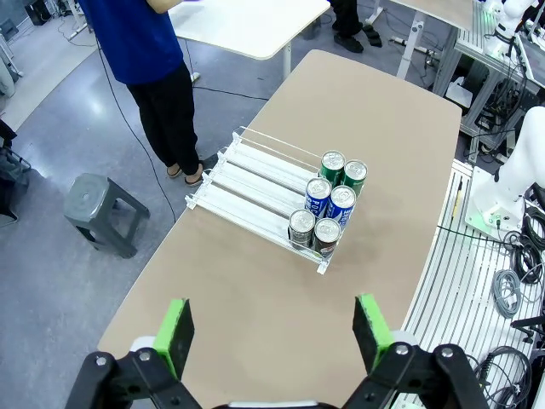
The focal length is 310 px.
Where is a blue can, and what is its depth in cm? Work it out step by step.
Pixel: (341, 204)
Edge pixels: (328, 201), (352, 210)
Apparent size = √((352 - 328)² + (210 - 201)²) = 26 px
Physical size ≈ 5.3 cm
Depth = focal length · physical size / apparent size = 310 · 5.3 / 26 = 63.2 cm
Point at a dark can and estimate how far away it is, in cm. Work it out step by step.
Pixel: (328, 229)
Edge pixels: (314, 238), (339, 238)
Apparent size = 339 - 314 = 25 px
Physical size ≈ 4.9 cm
Depth = focal length · physical size / apparent size = 310 · 4.9 / 25 = 60.8 cm
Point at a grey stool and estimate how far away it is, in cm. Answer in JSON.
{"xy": [94, 195], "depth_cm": 133.6}
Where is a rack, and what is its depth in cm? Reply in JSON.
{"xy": [254, 187], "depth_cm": 77.6}
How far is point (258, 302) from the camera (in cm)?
65.6
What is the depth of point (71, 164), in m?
1.950
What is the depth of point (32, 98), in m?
2.393
